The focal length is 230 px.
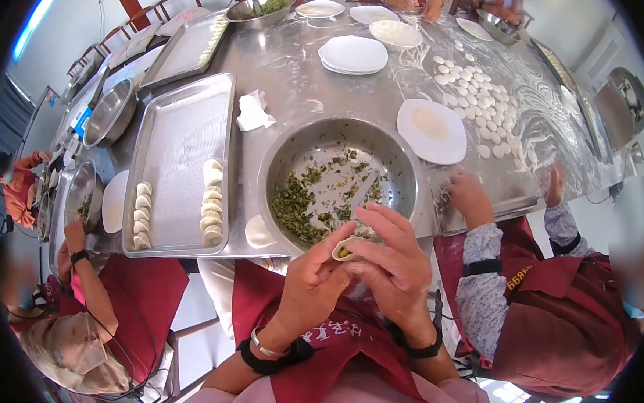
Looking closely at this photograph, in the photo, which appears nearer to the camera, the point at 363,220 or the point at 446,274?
the point at 363,220

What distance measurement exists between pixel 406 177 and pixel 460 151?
0.649ft

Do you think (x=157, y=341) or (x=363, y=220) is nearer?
(x=363, y=220)

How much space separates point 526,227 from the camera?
51.5cm

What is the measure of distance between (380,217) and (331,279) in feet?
0.287

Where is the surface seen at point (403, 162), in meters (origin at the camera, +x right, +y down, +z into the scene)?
(0.154, -0.074, 0.405)

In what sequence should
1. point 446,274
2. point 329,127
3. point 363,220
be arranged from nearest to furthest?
1. point 363,220
2. point 329,127
3. point 446,274

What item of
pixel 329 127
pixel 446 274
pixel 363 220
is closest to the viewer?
pixel 363 220

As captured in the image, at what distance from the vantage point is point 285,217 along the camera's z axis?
0.399 m

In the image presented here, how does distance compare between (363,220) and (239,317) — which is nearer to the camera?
(363,220)

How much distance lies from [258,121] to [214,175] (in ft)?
0.510

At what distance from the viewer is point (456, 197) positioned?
1.295 ft

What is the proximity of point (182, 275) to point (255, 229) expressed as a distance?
545 mm

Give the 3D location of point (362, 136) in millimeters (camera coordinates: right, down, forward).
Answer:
(84, -133, 446)

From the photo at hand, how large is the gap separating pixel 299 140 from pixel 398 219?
27.3cm

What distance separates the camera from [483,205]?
1.098 ft

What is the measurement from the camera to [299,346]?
0.907 feet

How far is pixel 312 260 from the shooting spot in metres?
0.235

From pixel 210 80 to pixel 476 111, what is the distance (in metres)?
0.787

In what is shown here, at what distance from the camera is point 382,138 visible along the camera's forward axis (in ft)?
1.387

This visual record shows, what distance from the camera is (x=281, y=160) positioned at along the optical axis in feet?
1.383

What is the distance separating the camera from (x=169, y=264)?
0.666m

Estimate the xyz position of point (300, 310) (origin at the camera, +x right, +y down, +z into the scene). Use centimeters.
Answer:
(-2.2, 11.3, 21.5)
